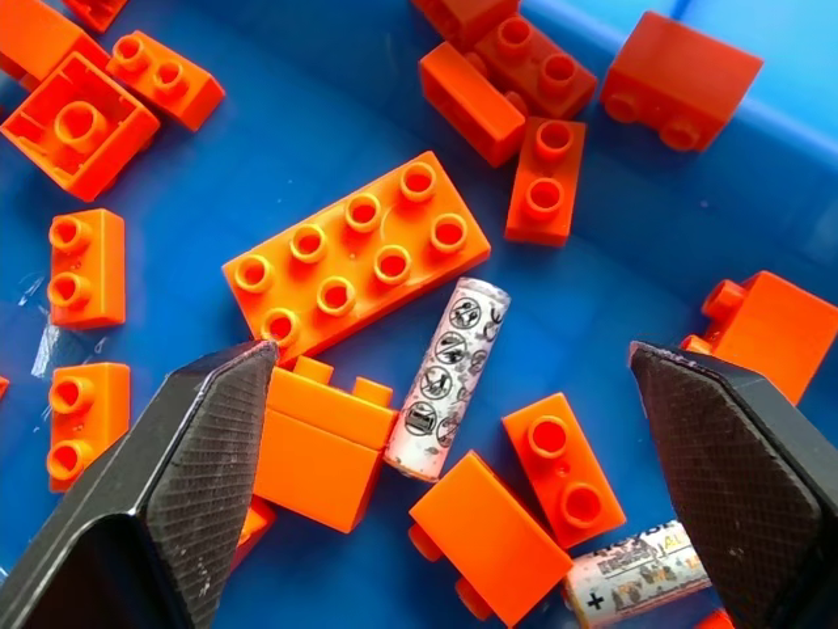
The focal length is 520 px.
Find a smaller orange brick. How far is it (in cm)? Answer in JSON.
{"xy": [566, 469], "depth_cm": 11.7}
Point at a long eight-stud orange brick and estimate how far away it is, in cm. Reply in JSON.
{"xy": [356, 256], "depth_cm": 13.4}
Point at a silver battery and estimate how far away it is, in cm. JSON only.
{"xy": [445, 379], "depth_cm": 12.2}
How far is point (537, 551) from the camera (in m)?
0.110
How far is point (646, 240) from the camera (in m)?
0.137
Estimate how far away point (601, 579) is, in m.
0.111
